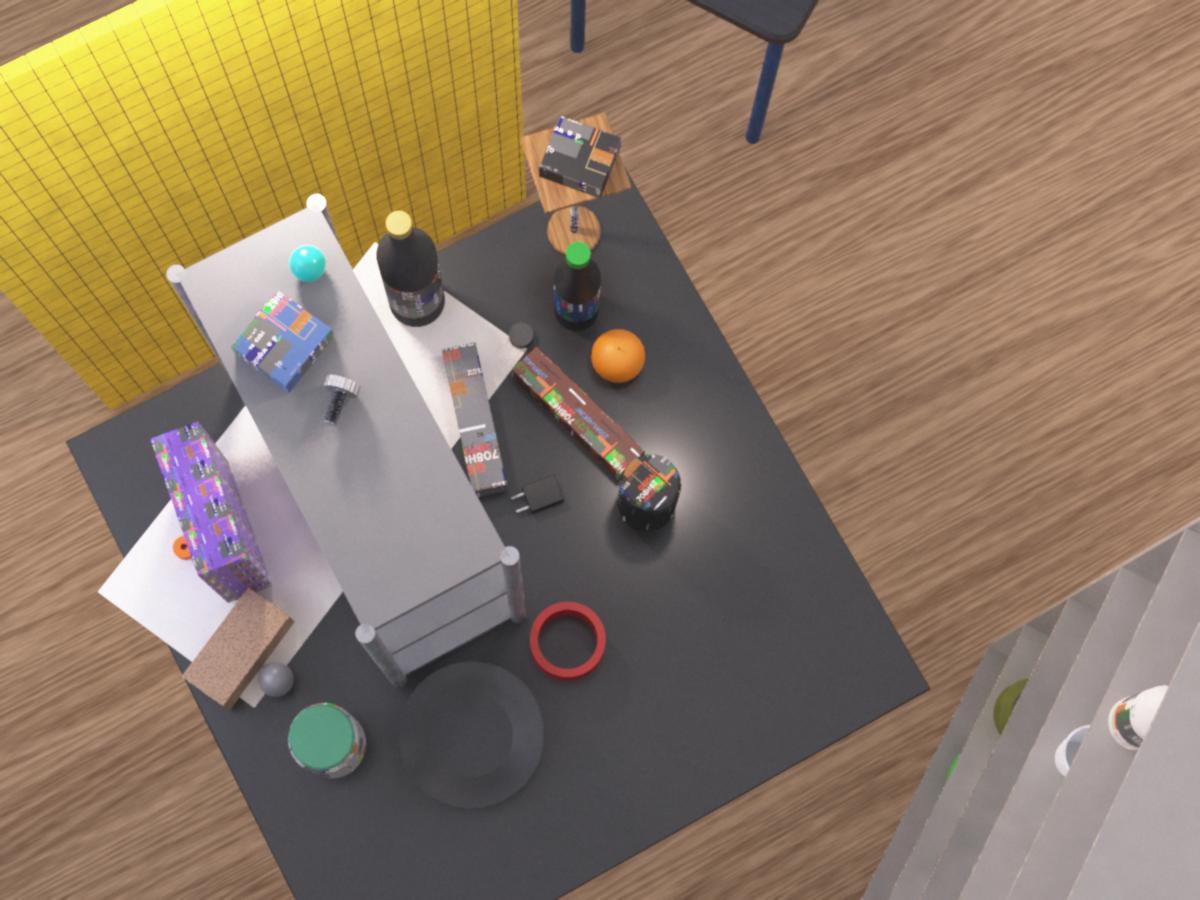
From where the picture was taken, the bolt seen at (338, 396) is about 2.06 m away.
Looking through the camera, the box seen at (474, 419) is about 2.49 m away.
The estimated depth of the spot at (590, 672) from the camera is 2.45 m.
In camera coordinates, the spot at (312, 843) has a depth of 2.40 m.
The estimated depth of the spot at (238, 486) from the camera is 2.50 m.
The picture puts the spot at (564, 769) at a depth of 2.43 m.
